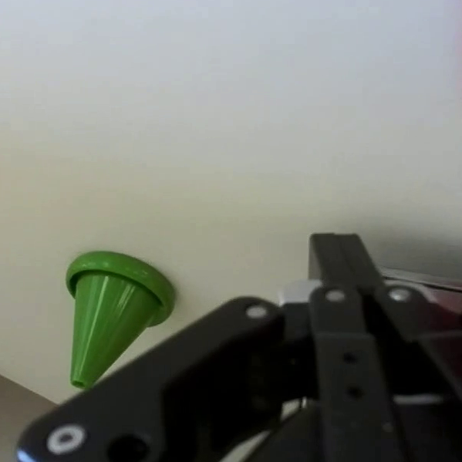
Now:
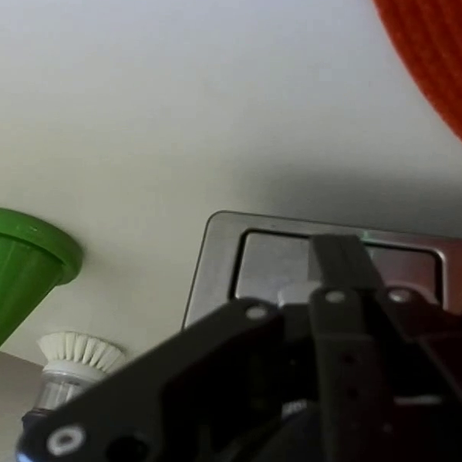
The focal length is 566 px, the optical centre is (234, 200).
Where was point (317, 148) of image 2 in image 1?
[408, 215]
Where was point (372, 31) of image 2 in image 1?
out of view
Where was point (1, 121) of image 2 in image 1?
[152, 179]
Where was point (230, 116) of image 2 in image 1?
[344, 186]
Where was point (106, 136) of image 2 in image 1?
[236, 196]
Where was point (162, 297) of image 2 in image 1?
hidden
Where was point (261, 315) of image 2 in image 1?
on the gripper
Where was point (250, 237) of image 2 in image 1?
hidden
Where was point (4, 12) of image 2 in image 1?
[192, 99]
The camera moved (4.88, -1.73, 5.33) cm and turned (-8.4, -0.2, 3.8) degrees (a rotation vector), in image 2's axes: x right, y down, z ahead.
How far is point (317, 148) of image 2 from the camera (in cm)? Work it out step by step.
Same point in image 1: (408, 215)
Lens distortion: small
With the camera's turn undone = (408, 215) rotated by (8.4, 0.2, -3.8) degrees = (409, 120)
Shift in x = 409 - 317 = 92 px
Pixels from centre = 409 - 234 = 175 px
Depth = (focal length × move right - pixels from centre × move ahead) / shift = (566 × 4.88 - 175 × 5.33) / 92 = (2762.08 - 932.75) / 92 = 1829.33 / 92 = 19.9 cm
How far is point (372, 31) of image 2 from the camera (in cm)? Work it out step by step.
Same point in image 1: out of view, so can't triangulate
Estimated depth ≈ 15.1 cm
